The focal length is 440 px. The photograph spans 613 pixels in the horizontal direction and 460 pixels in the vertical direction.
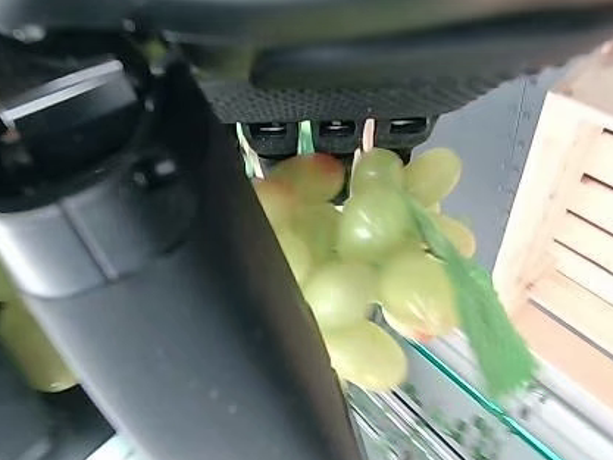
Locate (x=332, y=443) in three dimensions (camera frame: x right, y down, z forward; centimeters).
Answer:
(0.5, 4.3, 8.7)

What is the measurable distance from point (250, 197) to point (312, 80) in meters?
0.020

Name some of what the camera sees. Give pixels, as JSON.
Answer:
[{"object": "grapes", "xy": [365, 256]}]

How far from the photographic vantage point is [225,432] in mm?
71

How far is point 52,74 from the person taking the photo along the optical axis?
0.169 ft

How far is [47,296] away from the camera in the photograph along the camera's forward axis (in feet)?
0.176

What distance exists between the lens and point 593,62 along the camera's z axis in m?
0.359

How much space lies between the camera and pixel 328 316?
0.417ft

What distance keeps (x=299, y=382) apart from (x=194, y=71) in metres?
0.054

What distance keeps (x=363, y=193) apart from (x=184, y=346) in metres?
0.088

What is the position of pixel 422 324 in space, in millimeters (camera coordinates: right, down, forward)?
(33, 27, 127)

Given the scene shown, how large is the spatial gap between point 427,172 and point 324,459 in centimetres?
9.8

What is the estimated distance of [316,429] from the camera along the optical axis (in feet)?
0.270

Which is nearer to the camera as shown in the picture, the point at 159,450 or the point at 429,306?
the point at 159,450

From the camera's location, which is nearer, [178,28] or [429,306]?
[178,28]

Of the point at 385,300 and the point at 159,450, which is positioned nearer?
the point at 159,450

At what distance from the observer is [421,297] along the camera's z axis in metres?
0.127

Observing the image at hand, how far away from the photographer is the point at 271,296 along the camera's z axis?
0.070m
